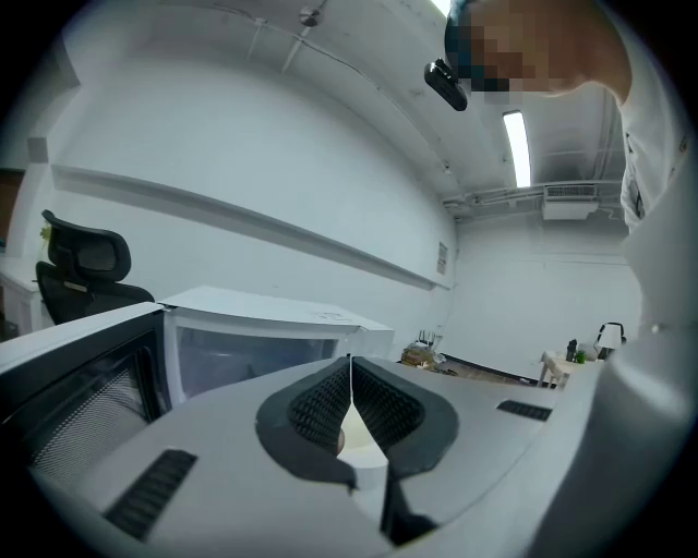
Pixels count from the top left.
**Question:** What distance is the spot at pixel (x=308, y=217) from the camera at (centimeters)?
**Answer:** about 124.9 cm

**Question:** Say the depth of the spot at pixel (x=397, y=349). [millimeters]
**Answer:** about 2309 mm

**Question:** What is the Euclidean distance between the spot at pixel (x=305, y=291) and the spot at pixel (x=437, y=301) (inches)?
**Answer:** about 99.3 in

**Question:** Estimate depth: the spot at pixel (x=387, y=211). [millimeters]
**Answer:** about 1788 mm

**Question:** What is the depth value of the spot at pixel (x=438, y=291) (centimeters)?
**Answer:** about 285.4 cm

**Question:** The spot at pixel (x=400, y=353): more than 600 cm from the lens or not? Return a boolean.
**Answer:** false

